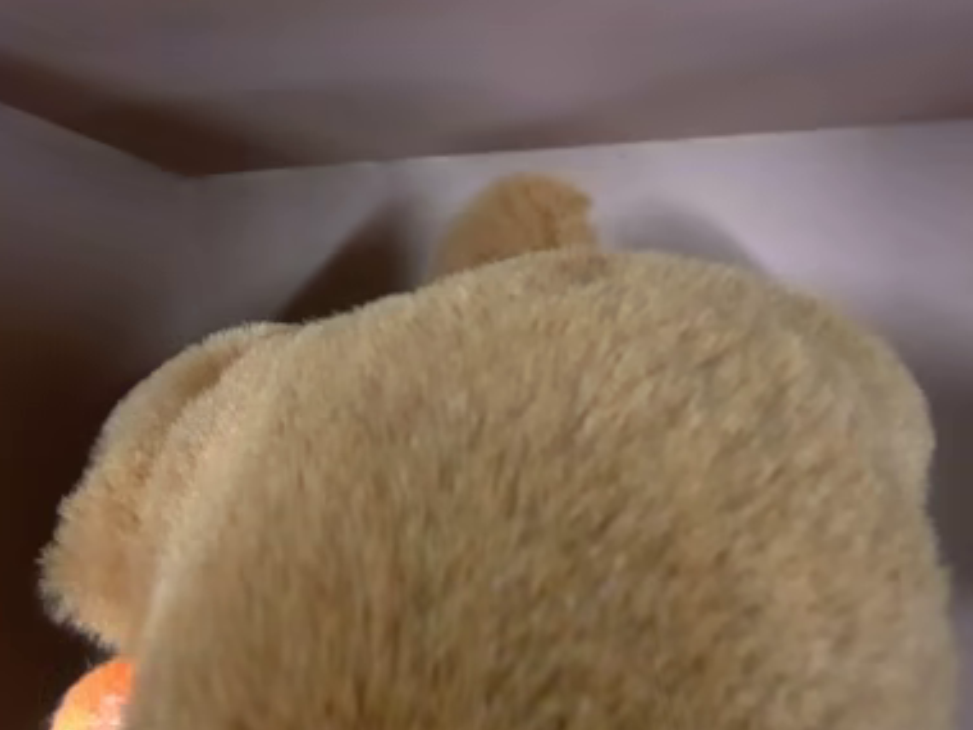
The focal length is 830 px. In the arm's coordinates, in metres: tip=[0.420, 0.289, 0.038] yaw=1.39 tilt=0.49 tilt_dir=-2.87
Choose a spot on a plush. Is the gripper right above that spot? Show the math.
Plush: at (492, 554)
Where the gripper would land: (545, 590)
Error right in the picture ≈ 0.009 m (as if seen from straight overhead; perspective puts the point's pixel left of the landing spot)
Error up in the picture ≈ 0.022 m
Picture right, in the arm's axes = (cos(yaw), sin(yaw)) = (cos(1.39), sin(1.39)) = (0.180, 0.984)
Picture up, in the arm's axes = (-sin(yaw), cos(yaw)) = (-0.984, 0.180)
Move = error right · picture right + error up · picture up = 0.009 · (0.180, 0.984) + 0.022 · (-0.984, 0.180) = (-0.020, 0.013) m
New position = tip + move = (0.420, 0.289) + (-0.020, 0.013) = (0.400, 0.302) m
Length of the move = √((-0.020)² + 0.013²) = 0.024 m
Lined up (within 0.02 m)? 0.024 ≥ 0.02, so no
